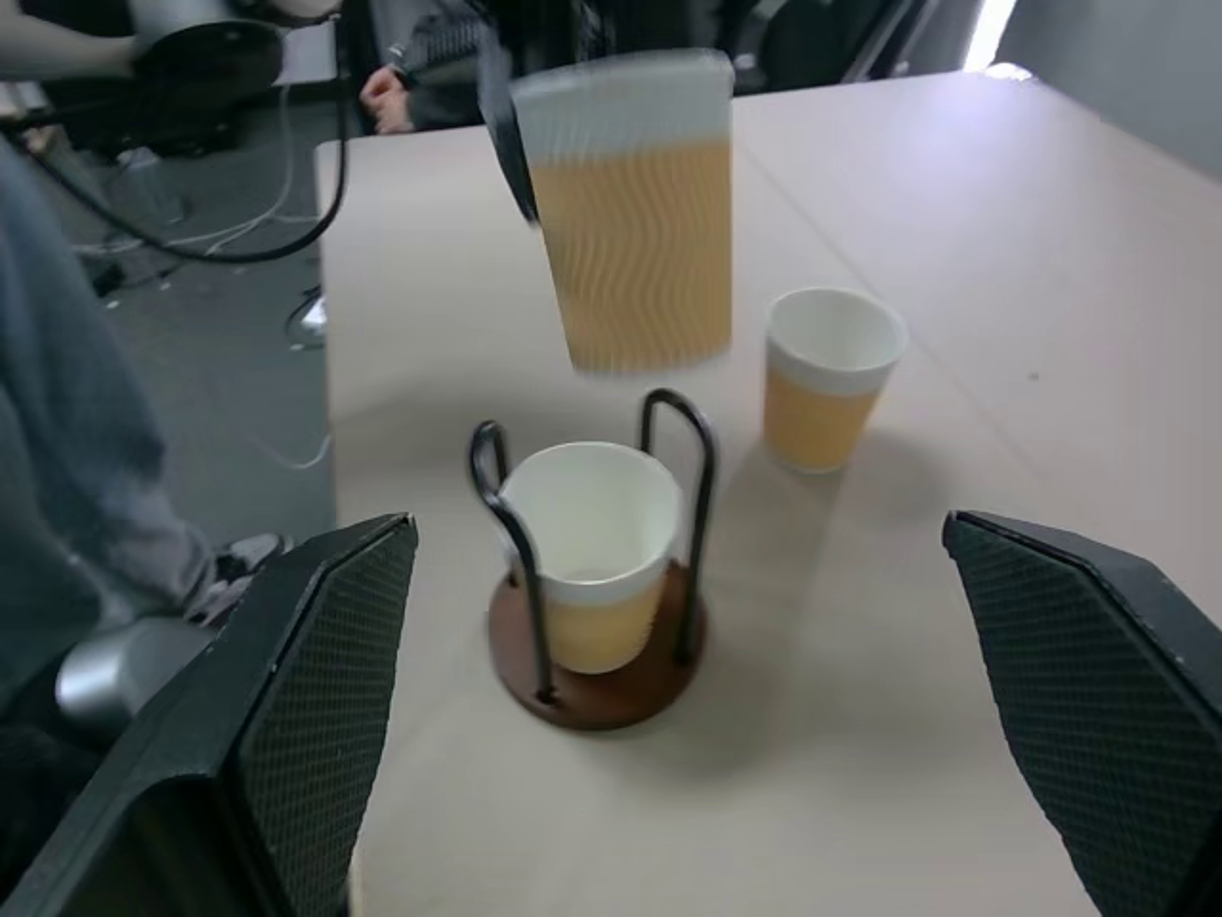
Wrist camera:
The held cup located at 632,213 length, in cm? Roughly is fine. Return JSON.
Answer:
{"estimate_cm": 9}
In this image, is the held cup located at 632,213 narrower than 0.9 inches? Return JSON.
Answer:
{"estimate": false}
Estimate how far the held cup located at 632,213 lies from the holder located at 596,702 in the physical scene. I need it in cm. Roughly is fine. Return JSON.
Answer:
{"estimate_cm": 21}
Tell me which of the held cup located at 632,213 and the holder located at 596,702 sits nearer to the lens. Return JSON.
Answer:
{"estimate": "held cup"}
